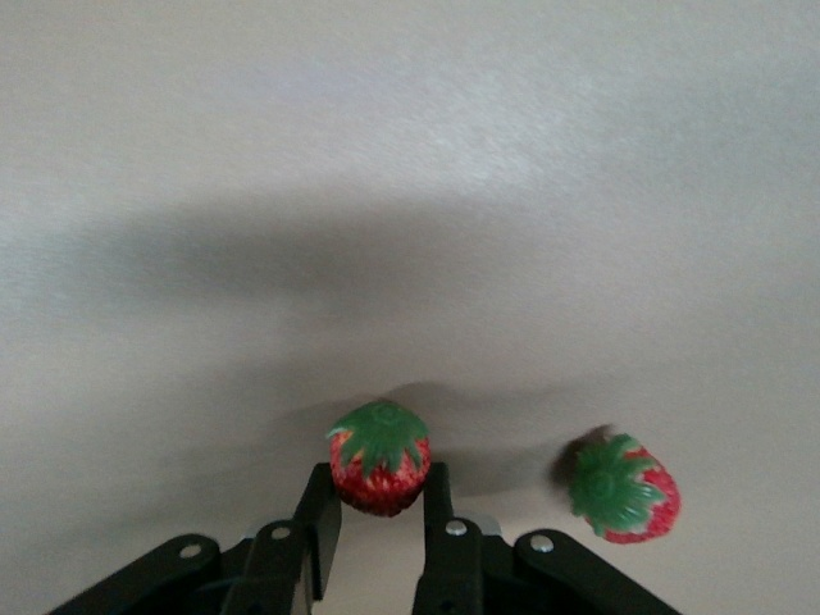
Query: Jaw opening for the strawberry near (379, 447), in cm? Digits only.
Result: 2.8
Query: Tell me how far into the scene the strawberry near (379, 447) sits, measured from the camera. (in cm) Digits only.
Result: 13.3
